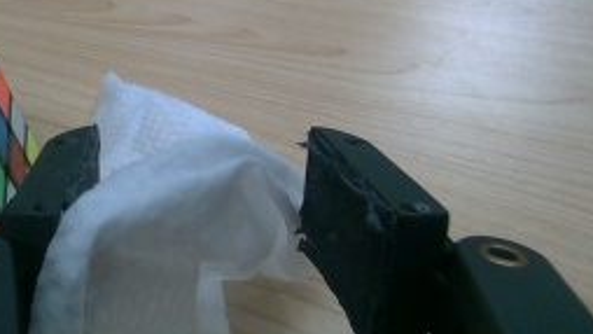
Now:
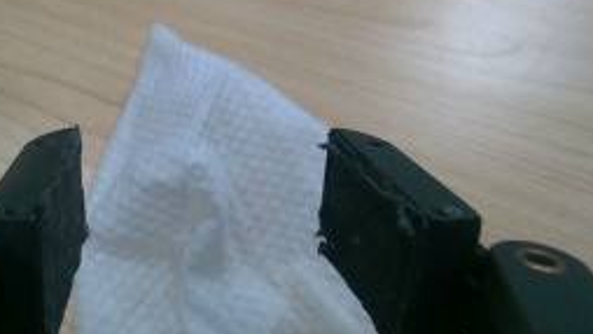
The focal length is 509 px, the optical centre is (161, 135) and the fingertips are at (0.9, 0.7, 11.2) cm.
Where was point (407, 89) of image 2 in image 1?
[324, 106]
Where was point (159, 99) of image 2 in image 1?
[105, 125]
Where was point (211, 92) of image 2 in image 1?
[139, 115]
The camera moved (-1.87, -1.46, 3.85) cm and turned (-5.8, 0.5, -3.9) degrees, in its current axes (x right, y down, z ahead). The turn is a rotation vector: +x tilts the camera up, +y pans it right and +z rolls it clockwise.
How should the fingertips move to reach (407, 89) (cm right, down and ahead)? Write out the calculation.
Same point in image 1: (324, 106)
Lens distortion: small
With the camera's turn undone = (324, 106) rotated by (5.8, -0.5, 3.9) degrees = (324, 65)
Parallax in x = 324 − 407 = -83 px
Pixels from centre = 324 − 161 = 163 px
Depth = (focal length × move right − pixels from centre × move ahead) ÷ parallax = (509 × (-1.87) − 163 × 3.85) ÷ (-83) = (-951.83 − 627.55) ÷ (-83) = -1579.38 ÷ (-83) = 19.0 cm
Right of the camera = (x − centre x) × depth ÷ focal length = (407 − 161) × 19.0 ÷ 509 = 9.2 cm
Down from the camera = (y − centre y) × depth ÷ focal length = (89 − 135) × 19.0 ÷ 509 = -1.7 cm
Offset = (right, down, depth) − fingertips = (9.2, -1.7, 19.0) − (0.9, 0.7, 11.2) = (8.3, -2.4, 7.8) cm
Between the fingers? no
